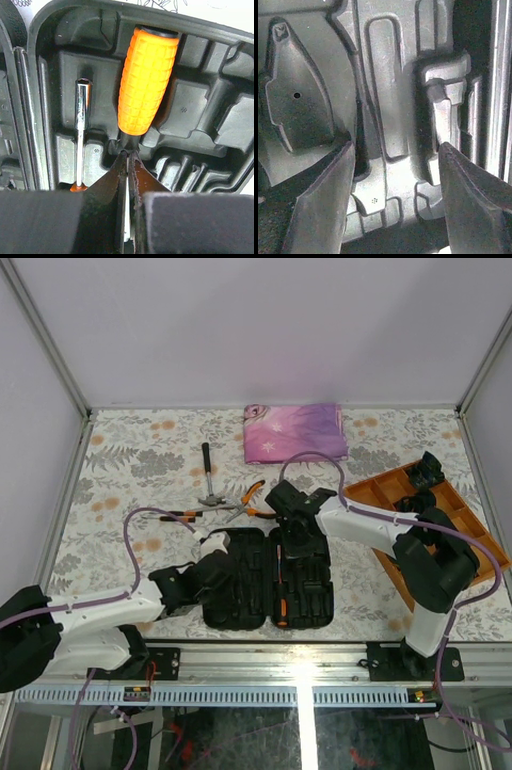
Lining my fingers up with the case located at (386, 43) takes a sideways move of 0.004 metres left.
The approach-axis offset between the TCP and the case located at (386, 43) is 0.035 metres.
